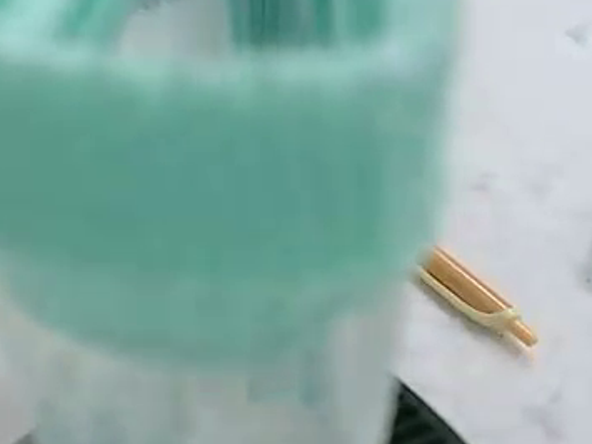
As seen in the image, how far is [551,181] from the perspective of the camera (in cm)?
32.7

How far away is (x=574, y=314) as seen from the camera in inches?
11.23

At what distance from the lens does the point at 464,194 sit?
0.33m

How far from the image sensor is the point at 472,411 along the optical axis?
10.19 inches

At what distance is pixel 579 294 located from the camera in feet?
0.95

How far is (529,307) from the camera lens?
0.28 meters

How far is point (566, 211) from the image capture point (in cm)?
31.5

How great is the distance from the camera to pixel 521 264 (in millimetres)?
299

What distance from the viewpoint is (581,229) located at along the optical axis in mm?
308
